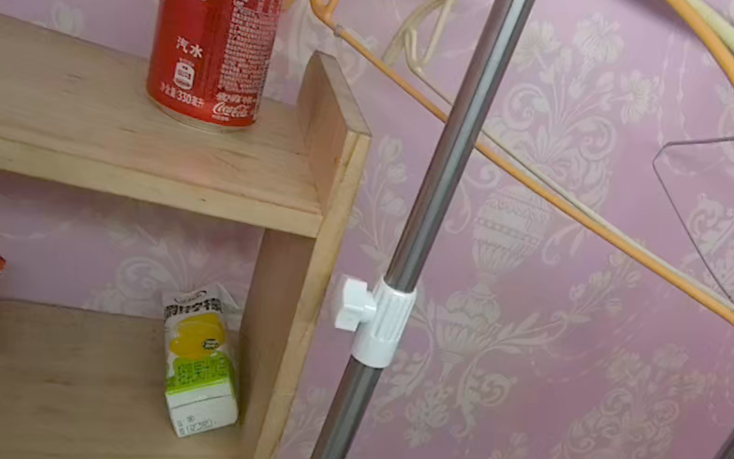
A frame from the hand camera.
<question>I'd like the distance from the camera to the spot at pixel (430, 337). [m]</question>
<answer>around 0.703 m</answer>
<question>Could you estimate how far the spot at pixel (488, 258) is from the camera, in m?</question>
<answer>around 0.667 m</answer>
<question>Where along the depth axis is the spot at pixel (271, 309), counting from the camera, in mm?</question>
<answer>around 489 mm</answer>
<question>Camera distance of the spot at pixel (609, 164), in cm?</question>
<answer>around 63.0 cm</answer>
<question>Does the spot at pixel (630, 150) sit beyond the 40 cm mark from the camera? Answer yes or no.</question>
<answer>yes</answer>
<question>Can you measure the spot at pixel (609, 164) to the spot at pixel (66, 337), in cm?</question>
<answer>around 51.3 cm</answer>
